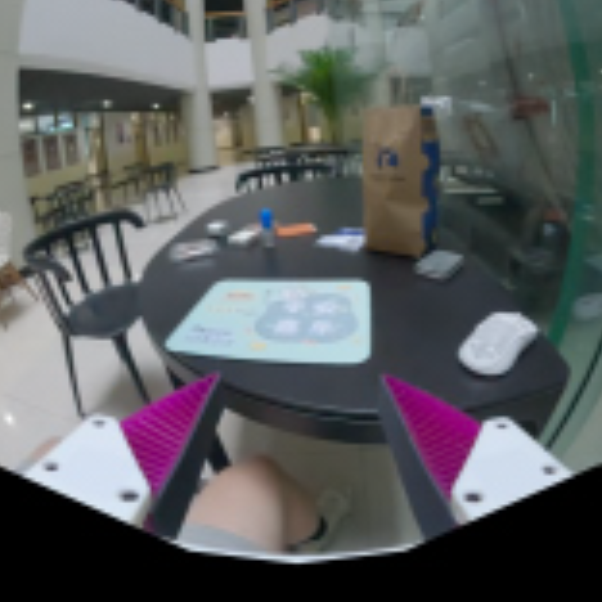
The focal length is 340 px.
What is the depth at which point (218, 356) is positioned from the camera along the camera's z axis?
0.40m

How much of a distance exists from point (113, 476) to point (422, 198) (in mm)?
610

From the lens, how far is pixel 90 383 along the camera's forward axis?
4.912 feet

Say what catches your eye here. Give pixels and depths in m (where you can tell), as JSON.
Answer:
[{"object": "white mouse", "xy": [495, 341], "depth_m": 0.330}, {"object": "brown paper bag", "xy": [395, 198], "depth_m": 0.583}, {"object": "light blue mouse mat", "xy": [272, 318], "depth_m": 0.472}, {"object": "glass wall", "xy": [580, 98]}, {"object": "round dark table", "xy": [233, 372], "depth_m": 0.372}]

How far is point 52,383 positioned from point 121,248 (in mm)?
988

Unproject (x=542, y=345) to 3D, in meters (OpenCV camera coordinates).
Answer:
(0.299, 0.066, 0.339)

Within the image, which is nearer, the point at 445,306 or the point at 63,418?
the point at 445,306

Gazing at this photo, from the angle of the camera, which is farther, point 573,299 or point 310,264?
point 310,264

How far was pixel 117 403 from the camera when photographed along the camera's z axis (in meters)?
1.39

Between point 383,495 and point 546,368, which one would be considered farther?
point 383,495

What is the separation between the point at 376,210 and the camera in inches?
24.34

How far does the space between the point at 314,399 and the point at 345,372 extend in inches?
2.04

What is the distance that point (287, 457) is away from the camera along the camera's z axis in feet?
3.80

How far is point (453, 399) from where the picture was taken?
300 millimetres

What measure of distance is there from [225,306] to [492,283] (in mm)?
430

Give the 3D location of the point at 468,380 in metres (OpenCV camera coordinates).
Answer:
(0.175, 0.088, 0.318)

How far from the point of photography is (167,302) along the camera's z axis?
0.54 m

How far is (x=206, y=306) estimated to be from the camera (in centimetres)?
51.2
